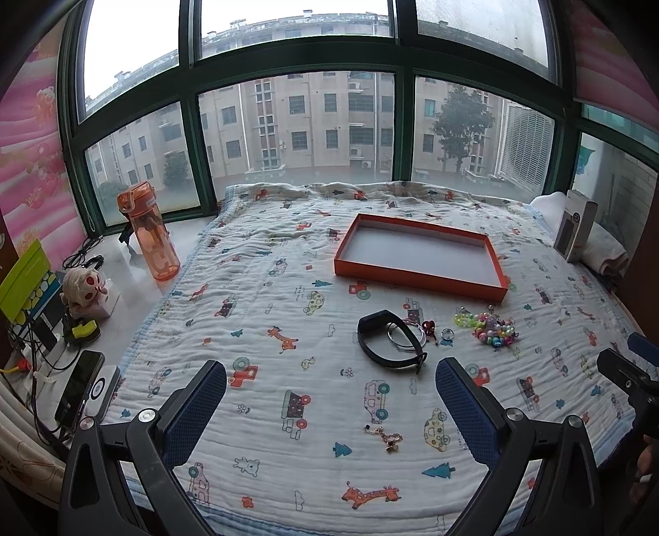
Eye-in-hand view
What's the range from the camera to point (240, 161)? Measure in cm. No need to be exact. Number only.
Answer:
67
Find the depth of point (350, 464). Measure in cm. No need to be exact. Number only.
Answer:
20
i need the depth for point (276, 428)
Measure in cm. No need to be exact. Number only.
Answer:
23
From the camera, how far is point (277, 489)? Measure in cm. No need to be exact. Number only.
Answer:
18
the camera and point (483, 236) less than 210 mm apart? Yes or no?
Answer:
no
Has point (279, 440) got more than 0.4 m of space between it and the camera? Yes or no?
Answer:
no
